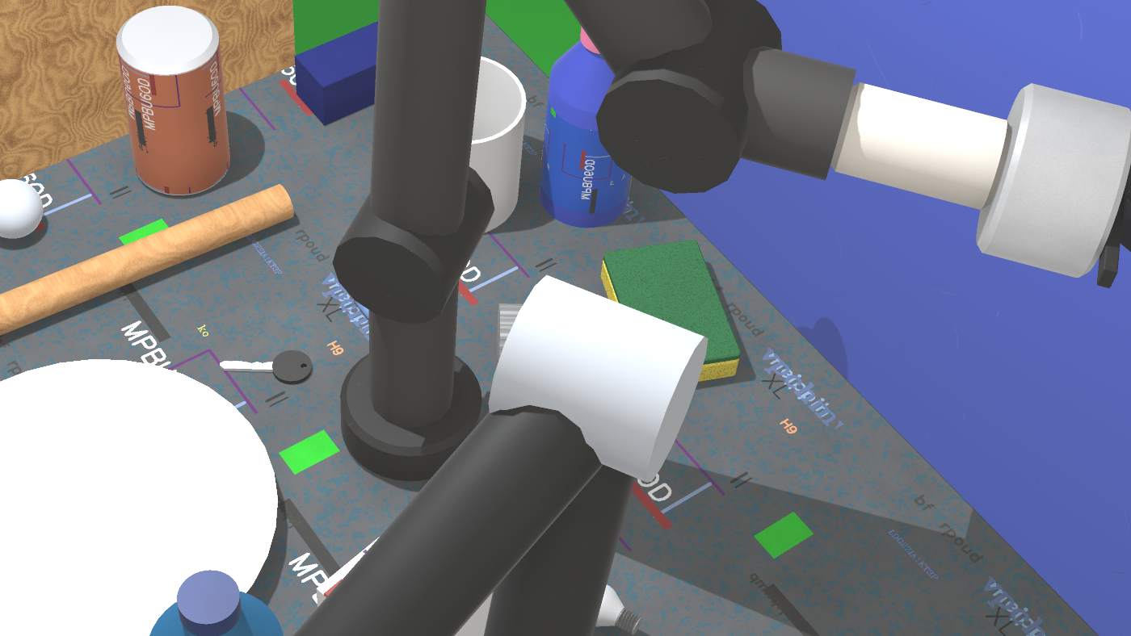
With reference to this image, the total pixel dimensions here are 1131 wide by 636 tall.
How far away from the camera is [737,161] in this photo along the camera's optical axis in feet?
2.623

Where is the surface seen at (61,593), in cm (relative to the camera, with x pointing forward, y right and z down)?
(105.0, -29.2, 16.0)

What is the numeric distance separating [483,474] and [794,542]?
52.6 cm

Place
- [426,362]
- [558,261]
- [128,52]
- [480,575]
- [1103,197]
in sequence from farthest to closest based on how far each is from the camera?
[558,261] > [128,52] > [426,362] > [1103,197] > [480,575]

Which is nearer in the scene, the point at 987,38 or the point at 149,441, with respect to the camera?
the point at 149,441

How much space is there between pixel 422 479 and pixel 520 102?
272 mm

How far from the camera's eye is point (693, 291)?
3.958 ft

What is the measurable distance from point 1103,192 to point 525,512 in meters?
0.305

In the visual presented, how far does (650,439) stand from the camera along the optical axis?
0.616 metres

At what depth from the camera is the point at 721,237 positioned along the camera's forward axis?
160.5 cm

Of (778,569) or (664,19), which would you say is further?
(778,569)

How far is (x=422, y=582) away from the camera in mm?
624

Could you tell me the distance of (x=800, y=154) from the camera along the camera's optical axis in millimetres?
804

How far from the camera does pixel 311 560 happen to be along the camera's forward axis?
1.082m

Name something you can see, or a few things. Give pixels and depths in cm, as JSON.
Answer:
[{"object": "sponge", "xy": [674, 296], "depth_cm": 120.3}, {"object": "can", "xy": [174, 99], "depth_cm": 118.2}]

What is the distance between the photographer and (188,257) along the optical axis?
1209 mm

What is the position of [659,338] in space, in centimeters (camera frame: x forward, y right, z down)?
(62.5, 3.2, 0.7)

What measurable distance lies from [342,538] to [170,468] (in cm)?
11.6
